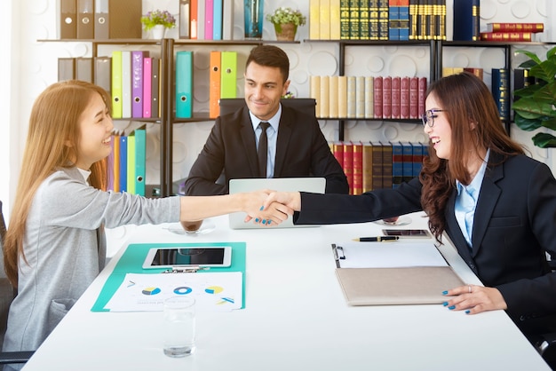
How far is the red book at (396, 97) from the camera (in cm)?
375.4
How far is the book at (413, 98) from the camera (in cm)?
375.6
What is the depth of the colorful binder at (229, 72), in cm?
374.4
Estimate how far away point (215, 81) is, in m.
3.752
